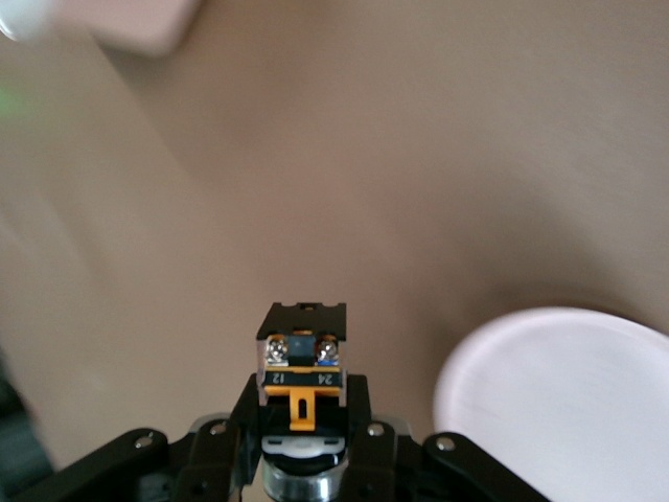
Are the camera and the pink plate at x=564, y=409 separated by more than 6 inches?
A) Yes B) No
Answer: A)
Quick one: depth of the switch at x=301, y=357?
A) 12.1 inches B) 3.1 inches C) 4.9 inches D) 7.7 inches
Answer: C)
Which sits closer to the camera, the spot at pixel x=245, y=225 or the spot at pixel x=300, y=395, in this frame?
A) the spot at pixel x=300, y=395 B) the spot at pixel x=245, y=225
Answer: A)
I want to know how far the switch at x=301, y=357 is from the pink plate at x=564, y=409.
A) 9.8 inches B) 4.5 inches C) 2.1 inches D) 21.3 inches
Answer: A)
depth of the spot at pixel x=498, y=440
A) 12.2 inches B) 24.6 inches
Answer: A)
